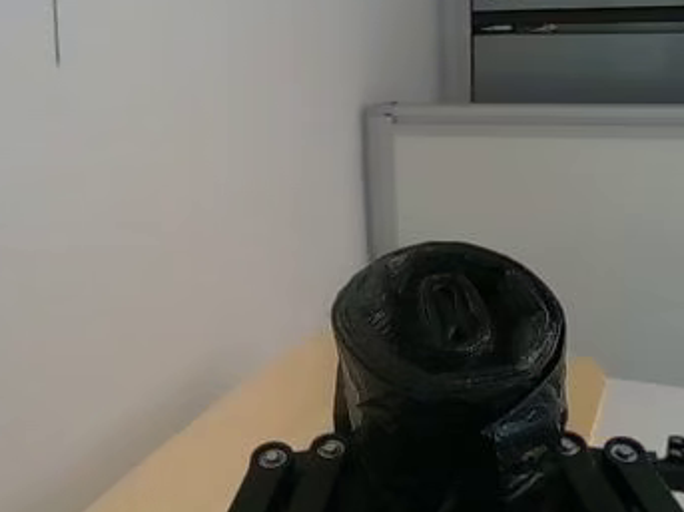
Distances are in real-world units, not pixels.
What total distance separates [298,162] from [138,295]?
0.859 feet

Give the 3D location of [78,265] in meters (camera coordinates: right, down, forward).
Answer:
(-0.165, 0.007, 0.519)

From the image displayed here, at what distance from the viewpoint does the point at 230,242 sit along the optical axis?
68.3 centimetres

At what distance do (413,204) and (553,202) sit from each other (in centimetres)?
16.6

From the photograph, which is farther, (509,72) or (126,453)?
(509,72)

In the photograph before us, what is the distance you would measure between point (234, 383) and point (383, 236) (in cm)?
32.4

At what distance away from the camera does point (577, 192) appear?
0.86 m

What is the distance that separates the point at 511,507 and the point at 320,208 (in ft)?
2.34

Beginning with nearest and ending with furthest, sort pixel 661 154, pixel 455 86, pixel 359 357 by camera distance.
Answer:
pixel 359 357, pixel 661 154, pixel 455 86

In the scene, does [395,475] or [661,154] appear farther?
[661,154]

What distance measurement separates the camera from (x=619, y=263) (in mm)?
857

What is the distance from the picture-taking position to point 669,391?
2.522ft

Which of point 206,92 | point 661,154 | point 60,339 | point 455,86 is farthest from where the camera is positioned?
point 455,86

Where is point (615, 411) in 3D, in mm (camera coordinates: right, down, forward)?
(267, 152, 737)

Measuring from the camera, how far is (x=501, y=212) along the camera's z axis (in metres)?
0.90

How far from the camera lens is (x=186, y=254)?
2.055ft

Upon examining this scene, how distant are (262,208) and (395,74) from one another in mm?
388

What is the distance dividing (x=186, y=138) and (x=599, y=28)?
2.569 ft

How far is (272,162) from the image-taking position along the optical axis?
2.425ft

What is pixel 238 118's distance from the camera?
0.68 meters

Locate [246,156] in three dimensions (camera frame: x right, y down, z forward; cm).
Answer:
(-8.1, -8.5, 69.7)

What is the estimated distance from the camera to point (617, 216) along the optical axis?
84.7 centimetres

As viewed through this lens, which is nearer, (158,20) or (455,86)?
(158,20)
